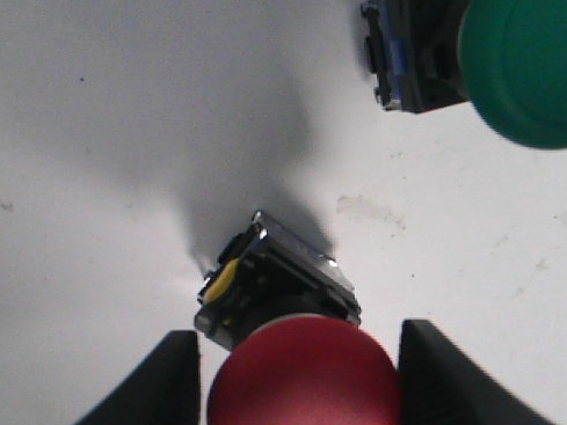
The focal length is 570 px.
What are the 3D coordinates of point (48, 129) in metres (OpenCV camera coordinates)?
(-0.070, -0.025, 0.176)

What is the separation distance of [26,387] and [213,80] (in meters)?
0.121

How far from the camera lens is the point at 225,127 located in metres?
0.180

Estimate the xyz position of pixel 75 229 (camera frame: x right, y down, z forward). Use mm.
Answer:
(-65, 5, 185)

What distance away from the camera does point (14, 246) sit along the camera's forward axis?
0.184 meters

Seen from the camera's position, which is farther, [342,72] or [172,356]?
[342,72]

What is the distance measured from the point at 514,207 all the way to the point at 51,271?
0.513ft

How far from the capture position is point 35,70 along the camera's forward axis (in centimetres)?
17.0

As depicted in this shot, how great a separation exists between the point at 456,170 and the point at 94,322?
13.2cm

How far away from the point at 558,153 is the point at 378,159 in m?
0.063

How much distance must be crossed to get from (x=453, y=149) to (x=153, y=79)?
0.099m

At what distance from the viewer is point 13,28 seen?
16.7 centimetres

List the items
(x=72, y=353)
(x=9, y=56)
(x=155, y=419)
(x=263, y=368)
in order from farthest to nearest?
(x=72, y=353) > (x=9, y=56) > (x=263, y=368) > (x=155, y=419)

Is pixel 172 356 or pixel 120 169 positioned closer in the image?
pixel 172 356

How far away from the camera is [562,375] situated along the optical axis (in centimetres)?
21.9

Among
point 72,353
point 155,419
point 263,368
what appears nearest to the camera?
point 155,419

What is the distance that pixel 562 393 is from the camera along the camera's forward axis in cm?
22.2

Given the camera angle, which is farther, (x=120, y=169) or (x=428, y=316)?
(x=428, y=316)

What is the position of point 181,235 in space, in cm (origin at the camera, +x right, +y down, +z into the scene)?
(-3.3, 0.8, 18.9)

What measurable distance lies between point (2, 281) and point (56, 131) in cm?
5.2

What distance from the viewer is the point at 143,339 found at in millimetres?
198

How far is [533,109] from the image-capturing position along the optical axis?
11.0 centimetres

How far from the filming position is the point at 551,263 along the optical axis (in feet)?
0.669
